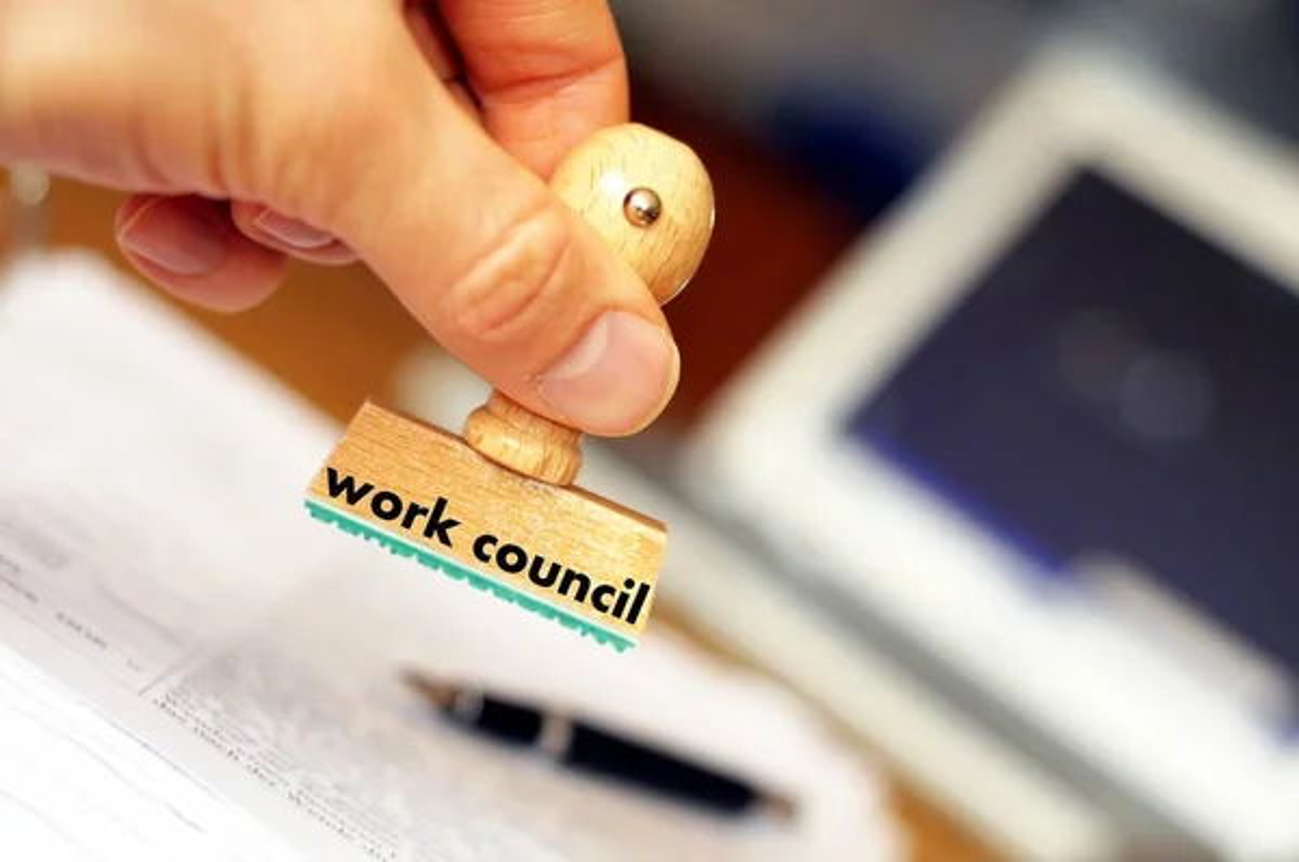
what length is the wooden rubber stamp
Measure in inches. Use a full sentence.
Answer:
The span of the wooden rubber stamp along its longest direction is 2.5 in.
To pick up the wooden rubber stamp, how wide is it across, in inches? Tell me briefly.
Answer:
Measured across, the wooden rubber stamp comes to 1.7 in.
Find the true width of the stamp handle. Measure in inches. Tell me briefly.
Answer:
For the stamp handle, the width is 0.8 in.
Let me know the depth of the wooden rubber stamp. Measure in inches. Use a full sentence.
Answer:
By my estimate, the wooden rubber stamp is 12.2 in from the camera.
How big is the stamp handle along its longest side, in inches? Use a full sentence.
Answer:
In real life, the stamp handle is about 1.9 in long.
